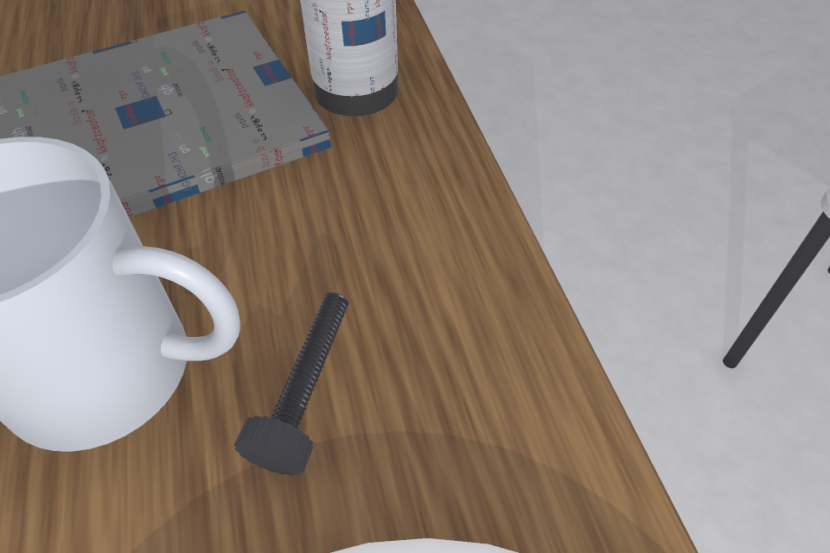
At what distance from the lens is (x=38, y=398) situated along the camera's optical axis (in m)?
0.24

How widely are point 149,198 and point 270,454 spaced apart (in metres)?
0.17

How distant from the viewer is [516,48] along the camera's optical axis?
203.9 centimetres

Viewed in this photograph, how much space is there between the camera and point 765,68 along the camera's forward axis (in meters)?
1.97

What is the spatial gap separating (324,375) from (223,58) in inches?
9.50

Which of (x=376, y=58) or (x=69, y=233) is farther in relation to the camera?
(x=376, y=58)

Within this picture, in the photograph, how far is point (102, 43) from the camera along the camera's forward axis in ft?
1.52

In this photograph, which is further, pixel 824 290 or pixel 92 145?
pixel 824 290

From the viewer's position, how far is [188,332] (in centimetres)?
31.3

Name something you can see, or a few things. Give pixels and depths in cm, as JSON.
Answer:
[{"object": "bolt", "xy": [282, 432], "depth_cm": 25.2}]

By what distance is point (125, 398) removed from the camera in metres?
0.27

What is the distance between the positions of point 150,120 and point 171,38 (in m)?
0.09

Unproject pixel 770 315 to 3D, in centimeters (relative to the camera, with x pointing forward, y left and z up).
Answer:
(119.4, -63.7, -7.0)

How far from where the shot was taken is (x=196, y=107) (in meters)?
0.40

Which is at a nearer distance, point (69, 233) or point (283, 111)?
point (69, 233)

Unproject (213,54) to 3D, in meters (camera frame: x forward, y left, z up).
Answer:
(0.432, 0.131, 0.144)

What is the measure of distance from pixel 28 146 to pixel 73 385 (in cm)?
9.1

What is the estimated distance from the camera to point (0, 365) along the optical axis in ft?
0.73
